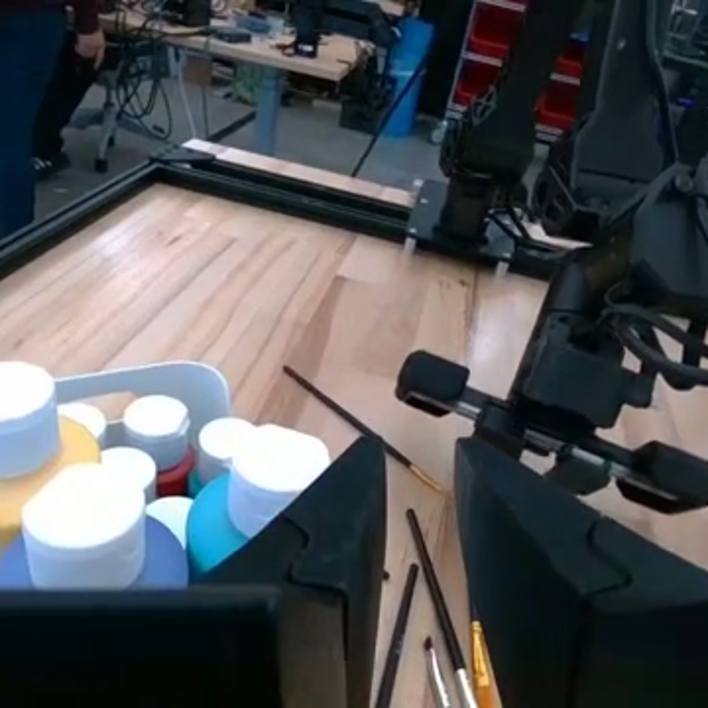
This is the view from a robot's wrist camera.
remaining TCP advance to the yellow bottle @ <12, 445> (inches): 2
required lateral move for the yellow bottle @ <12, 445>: left
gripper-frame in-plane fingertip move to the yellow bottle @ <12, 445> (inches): left: 4, down: 1
